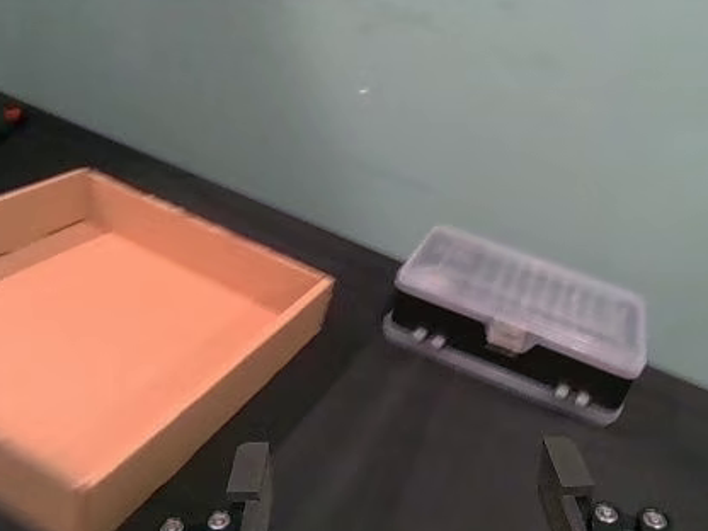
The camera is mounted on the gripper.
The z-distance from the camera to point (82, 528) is 260 millimetres.
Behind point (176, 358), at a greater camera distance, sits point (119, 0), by 512 millimetres.
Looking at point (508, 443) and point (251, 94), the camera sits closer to point (508, 443).
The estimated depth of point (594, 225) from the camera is 725 millimetres.
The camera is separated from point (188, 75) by 888 millimetres.
